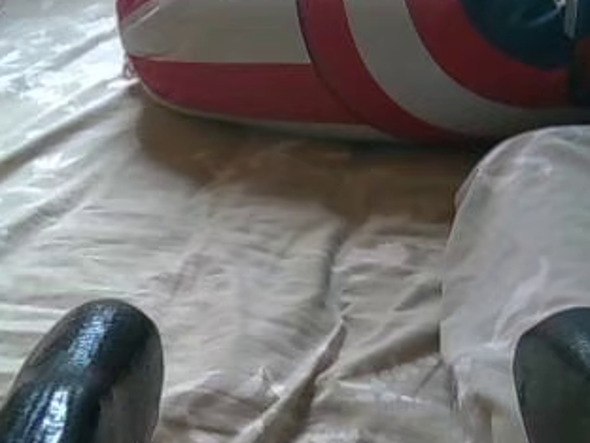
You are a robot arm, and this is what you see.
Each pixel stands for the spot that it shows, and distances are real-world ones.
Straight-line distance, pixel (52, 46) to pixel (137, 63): 0.302 m.
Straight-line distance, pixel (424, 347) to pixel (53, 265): 0.343 m.
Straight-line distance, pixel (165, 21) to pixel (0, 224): 0.283 m.
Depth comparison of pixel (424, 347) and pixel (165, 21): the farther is pixel (165, 21).
